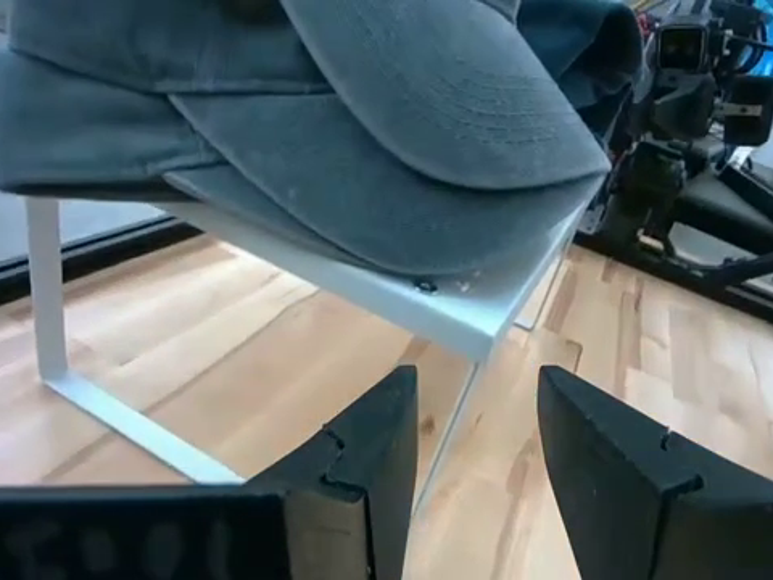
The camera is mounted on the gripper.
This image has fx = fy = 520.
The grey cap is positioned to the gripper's left.
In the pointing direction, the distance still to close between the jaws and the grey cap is 4 in.
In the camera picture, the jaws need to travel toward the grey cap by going up.
